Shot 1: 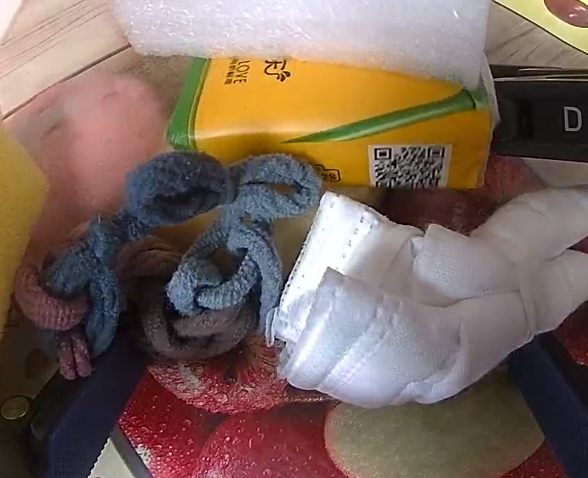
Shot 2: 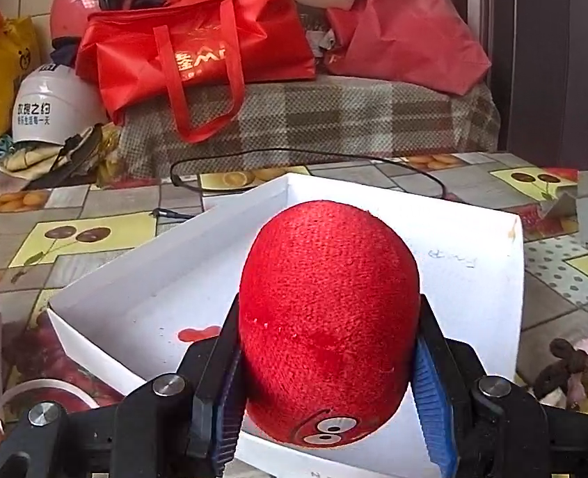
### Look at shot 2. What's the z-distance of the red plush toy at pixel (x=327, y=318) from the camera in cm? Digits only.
8.8

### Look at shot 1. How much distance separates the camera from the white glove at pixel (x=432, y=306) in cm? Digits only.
8.2

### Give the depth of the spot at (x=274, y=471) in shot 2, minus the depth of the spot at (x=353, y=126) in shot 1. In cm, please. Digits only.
8.3

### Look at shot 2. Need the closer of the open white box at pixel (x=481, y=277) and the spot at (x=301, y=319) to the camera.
spot at (x=301, y=319)

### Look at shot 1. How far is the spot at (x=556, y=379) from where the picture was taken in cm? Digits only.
7.8

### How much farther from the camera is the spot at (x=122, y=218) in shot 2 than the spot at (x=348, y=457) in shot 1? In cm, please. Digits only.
37.4

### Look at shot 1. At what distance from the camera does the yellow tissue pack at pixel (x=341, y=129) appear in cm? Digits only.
8.9

